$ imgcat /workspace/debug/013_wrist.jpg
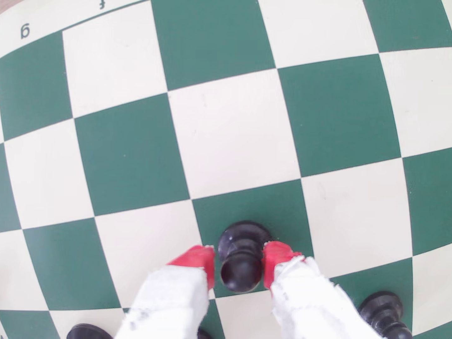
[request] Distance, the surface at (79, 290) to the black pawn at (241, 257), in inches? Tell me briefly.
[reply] Looks like 2.9 inches.
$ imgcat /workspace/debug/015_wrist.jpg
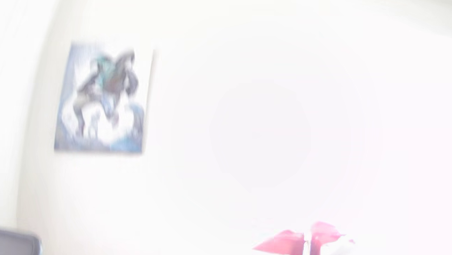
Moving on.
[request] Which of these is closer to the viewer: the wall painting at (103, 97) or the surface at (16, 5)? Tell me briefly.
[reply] The surface at (16, 5) is nearer.
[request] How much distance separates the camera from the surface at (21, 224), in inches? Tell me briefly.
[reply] Close to 50.5 inches.
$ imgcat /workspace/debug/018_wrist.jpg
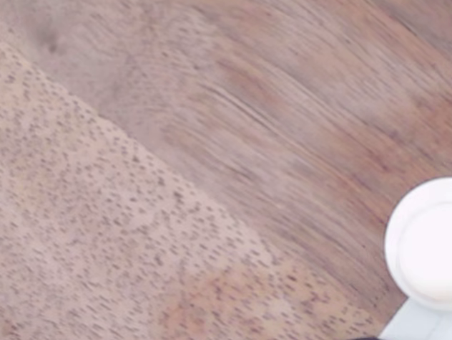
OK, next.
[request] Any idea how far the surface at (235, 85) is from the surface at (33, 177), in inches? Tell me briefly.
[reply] That's roughly 1.4 inches.
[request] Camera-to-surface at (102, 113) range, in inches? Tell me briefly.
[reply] It's about 5.2 inches away.
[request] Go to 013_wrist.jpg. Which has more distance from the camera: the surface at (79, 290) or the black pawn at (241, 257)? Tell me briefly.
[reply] The surface at (79, 290), I'd say.
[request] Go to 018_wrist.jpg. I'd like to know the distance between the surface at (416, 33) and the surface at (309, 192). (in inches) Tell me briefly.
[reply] My estimate is 1.1 inches.
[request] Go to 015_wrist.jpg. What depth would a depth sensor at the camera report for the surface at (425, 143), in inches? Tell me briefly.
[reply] It's 61.4 inches away.
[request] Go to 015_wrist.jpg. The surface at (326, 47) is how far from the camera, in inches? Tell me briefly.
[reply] Depth: 64.4 inches.
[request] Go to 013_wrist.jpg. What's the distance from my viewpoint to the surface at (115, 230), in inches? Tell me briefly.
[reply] The camera is 5.3 inches from the surface at (115, 230).
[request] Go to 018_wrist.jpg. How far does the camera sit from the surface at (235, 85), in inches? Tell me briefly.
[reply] Approximately 5.1 inches.
